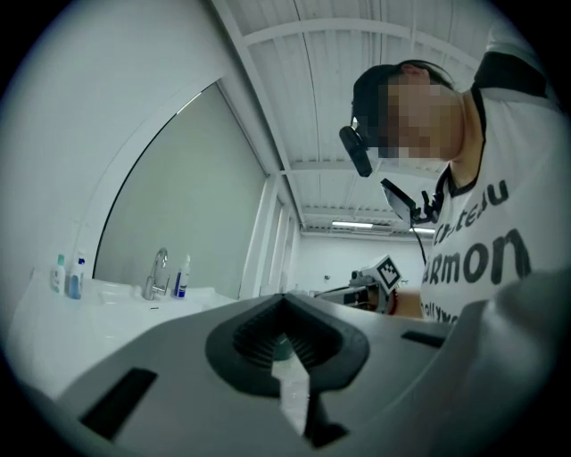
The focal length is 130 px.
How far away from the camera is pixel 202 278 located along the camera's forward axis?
1027 mm

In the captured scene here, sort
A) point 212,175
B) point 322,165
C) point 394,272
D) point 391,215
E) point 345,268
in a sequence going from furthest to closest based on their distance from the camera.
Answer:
point 345,268, point 391,215, point 322,165, point 212,175, point 394,272

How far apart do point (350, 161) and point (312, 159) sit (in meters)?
0.604

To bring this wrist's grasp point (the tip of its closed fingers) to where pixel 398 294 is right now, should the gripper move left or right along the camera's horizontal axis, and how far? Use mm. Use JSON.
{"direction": "right", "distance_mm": 236}

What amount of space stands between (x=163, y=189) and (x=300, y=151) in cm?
184.7

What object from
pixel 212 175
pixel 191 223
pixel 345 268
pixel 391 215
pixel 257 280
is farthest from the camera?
pixel 345 268

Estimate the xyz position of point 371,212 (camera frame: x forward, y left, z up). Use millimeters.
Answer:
(2958, -2165, 395)

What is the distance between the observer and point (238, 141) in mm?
1311

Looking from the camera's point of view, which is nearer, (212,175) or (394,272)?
(394,272)

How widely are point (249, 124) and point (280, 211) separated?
1.772 m

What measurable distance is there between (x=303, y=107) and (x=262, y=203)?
1359 millimetres

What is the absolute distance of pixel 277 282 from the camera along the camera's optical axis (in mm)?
2466

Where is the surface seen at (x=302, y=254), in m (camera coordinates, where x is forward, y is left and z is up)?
(3.751, -0.551, -0.736)

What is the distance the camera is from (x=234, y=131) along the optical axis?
47.75 inches

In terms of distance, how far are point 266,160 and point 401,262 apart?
170.74 inches

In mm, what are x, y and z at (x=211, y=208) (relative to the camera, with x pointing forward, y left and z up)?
(1096, 627, 180)

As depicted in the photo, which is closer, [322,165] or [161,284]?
[161,284]

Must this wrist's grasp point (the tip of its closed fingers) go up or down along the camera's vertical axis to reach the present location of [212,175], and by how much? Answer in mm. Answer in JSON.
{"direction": "up", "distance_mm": 522}

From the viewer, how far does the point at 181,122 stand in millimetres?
661

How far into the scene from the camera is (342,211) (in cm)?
316.5

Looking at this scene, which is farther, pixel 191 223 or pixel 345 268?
pixel 345 268

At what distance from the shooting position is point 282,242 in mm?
2681

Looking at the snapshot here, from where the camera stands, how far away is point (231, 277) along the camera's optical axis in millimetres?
1428

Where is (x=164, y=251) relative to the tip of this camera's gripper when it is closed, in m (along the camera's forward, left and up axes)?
(0.340, 0.501, -0.040)

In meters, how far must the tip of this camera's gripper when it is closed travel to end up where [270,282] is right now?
2.542

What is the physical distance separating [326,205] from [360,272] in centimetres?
313.7

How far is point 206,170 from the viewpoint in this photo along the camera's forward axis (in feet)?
3.220
